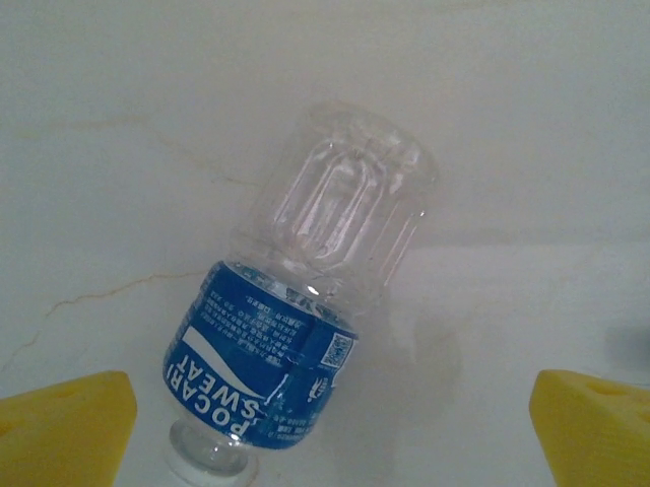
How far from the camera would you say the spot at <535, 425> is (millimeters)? 94 millimeters
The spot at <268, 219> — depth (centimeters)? 19.4 centimeters
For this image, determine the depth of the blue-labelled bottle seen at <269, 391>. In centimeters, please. 12.7 centimeters
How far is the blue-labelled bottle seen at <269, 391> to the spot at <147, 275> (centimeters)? 10.2 centimeters
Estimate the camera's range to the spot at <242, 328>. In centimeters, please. 12.7 centimeters
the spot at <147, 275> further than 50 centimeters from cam no
